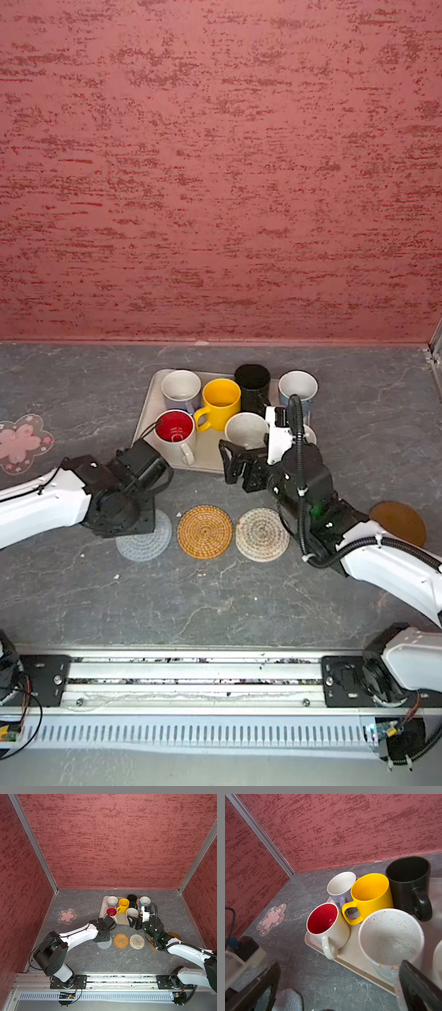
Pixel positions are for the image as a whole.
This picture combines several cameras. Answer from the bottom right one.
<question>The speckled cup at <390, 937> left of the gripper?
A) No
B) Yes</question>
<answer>A) No</answer>
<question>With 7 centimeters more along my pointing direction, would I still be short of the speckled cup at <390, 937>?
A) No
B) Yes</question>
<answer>B) Yes</answer>
